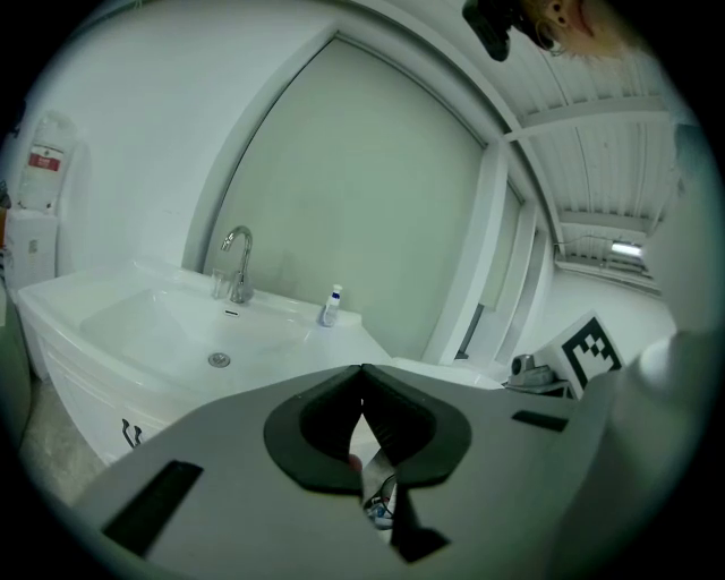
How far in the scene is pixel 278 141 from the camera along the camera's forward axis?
616 millimetres

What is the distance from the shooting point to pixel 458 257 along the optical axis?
4.037ft

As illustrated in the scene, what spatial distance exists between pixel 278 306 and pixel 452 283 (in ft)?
4.017

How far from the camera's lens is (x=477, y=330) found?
1.829 meters

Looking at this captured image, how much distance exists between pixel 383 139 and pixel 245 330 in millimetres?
1160

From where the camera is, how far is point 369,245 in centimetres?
91.2

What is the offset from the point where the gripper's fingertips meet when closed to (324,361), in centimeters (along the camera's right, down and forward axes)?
(-11.0, 16.4, 35.2)

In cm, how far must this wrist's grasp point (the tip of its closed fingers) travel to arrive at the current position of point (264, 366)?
50.8

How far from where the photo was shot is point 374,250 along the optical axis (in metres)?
0.932

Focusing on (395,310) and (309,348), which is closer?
(309,348)

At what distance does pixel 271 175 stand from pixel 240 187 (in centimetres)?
15.0

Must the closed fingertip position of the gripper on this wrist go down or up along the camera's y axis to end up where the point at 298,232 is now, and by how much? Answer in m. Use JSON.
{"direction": "up", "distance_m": 0.307}

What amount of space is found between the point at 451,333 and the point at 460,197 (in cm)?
104.7

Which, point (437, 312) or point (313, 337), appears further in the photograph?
point (437, 312)

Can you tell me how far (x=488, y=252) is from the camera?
1.147 meters

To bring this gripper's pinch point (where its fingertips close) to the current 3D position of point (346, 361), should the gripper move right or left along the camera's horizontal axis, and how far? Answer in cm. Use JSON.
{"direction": "left", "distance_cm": 4.6}

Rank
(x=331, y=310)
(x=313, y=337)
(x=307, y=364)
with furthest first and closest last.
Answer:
1. (x=331, y=310)
2. (x=313, y=337)
3. (x=307, y=364)

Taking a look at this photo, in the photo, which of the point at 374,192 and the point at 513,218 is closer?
the point at 374,192

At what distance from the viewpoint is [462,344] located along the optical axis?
1.859 meters

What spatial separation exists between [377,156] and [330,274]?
712 millimetres

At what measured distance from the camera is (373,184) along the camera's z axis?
844mm

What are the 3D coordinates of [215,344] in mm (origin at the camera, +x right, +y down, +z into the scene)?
(-466, 189, 440)

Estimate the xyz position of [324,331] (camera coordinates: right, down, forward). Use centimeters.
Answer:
(-13.2, 16.7, 61.7)

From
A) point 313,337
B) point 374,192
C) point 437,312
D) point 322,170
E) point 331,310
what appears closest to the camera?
point 313,337

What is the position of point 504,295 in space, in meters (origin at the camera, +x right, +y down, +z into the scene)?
(1.690, 0.100, 1.645)

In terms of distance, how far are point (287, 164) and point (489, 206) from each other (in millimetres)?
1428

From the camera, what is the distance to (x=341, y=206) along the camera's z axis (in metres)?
0.809
